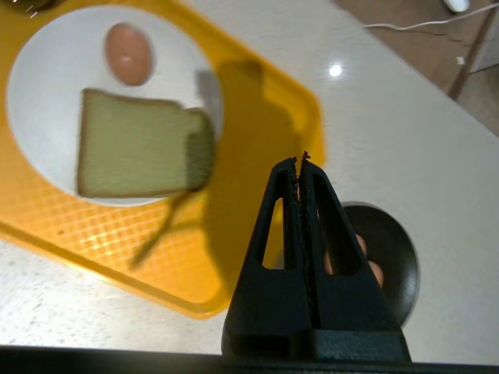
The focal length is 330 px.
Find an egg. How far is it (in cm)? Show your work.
Location: (128, 48)
Opposite edges: (128, 24), (128, 84)
Size in the image = 84 − 24 = 60 px
True size ≈ 5.5 cm
Distance = focal length × true size / size in the image = 330 × 5.5 / 60 = 30.2 cm
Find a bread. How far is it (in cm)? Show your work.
Location: (146, 154)
Opposite edges: (80, 142), (214, 151)
Size in the image = √((214 − 80)² + (151 − 142)²) = 134 px
True size ≈ 13.0 cm
Distance = focal length × true size / size in the image = 330 × 13.0 / 134 = 32.0 cm
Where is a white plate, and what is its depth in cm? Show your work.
Location: (61, 65)
Opposite edges: (10, 130), (202, 51)
Size in the image = √((202 − 10)² + (130 − 51)²) = 208 px
True size ≈ 20.2 cm
Distance = focal length × true size / size in the image = 330 × 20.2 / 208 = 32.0 cm
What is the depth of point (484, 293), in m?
0.541
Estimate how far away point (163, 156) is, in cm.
34.3
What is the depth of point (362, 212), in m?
0.441
